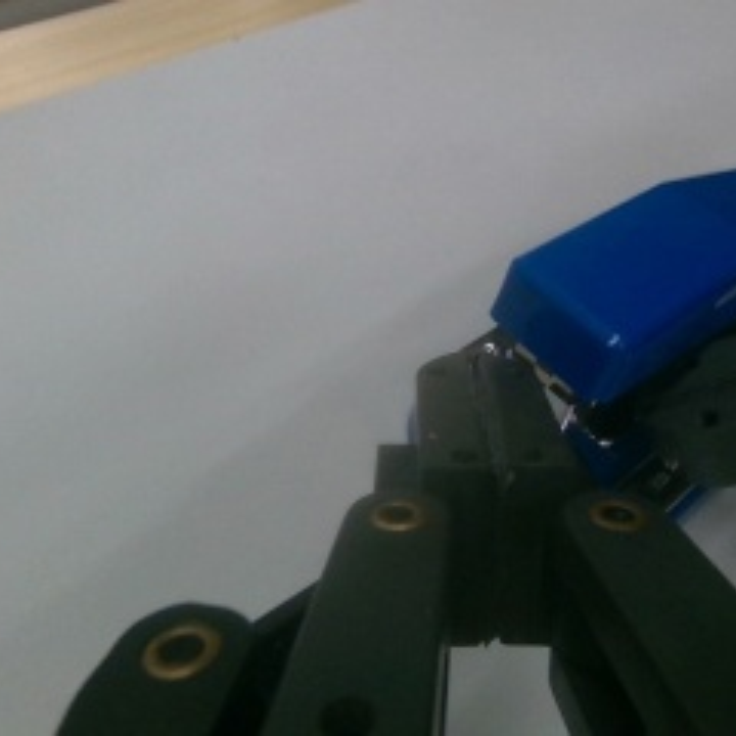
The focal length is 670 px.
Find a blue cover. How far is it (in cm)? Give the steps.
Location: (645, 280)
Endpoints: (641, 195), (722, 325)
Apparent size = √((722 − 641)² + (325 − 195)²) = 153 px
Real size ≈ 2.6 cm
Depth = focal length × real size ÷ apparent size = 670 × 2.6 ÷ 153 = 11.4 cm
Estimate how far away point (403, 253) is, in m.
0.187
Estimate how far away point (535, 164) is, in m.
0.216
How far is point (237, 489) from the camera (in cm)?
14.0
